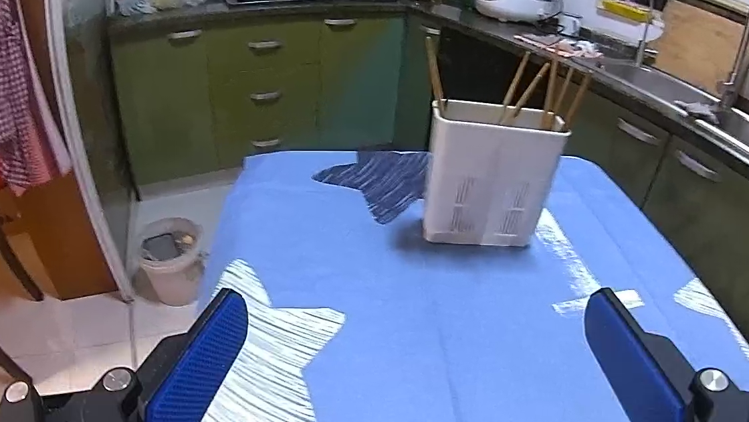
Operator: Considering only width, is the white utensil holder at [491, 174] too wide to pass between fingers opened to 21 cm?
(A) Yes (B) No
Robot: (B) No
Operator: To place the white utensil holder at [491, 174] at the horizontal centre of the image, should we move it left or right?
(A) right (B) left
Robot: (B) left
